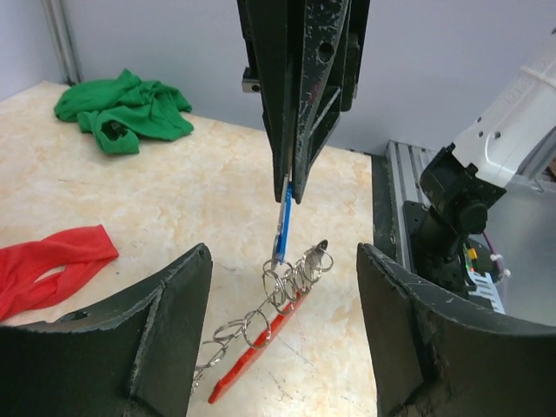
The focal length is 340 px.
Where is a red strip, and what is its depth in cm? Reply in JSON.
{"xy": [222, 386], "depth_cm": 30.7}
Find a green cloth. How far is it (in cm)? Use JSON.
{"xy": [124, 109], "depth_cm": 58.4}
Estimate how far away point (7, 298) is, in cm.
32.7
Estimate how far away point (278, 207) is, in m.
0.522
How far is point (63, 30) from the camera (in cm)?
70.0
